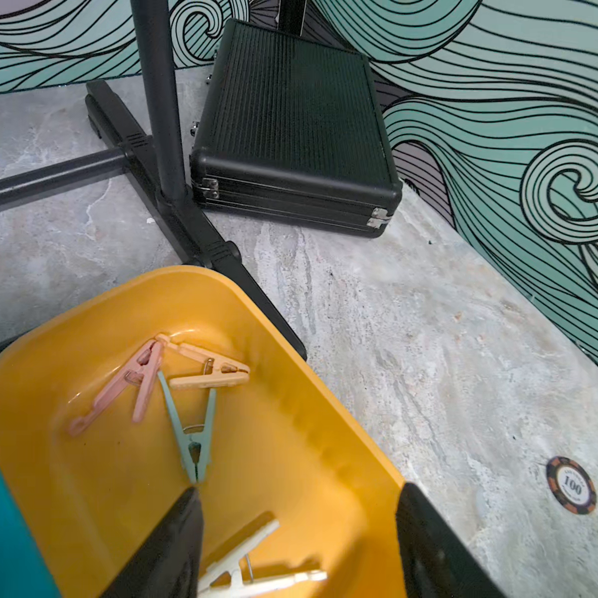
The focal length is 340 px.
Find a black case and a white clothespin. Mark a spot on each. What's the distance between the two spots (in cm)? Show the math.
Black case: at (291, 156), depth ≈ 32.7 cm
White clothespin: at (228, 565), depth ≈ 19.8 cm
Difference across the image ≈ 28.2 cm
Depth difference = 32.7 - 19.8 = 12.9 cm
Total distance = sqrt(difference across the image^2 + depth difference^2) = sqrt(28.2^2 + 12.9^2) = 31.0 cm
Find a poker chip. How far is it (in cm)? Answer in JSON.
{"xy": [570, 482], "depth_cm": 27.6}
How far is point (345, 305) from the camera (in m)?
0.329
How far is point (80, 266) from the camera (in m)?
0.300
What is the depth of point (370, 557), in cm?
21.5
